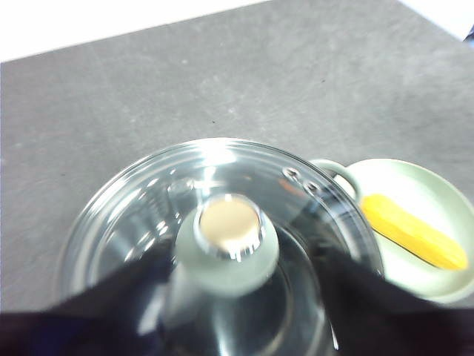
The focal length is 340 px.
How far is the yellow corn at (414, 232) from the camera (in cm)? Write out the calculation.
Physical span ~ 3.8 cm
Edges: (405, 248), (422, 221)
Span in pixels = sqrt((422 - 405)**2 + (248 - 221)**2) = 32 px
Depth = focal length * physical span / span in pixels = 340 * 3.8 / 32 = 40.4 cm
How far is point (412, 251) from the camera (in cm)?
41.1
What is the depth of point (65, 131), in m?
0.508
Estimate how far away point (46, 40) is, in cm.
61.1
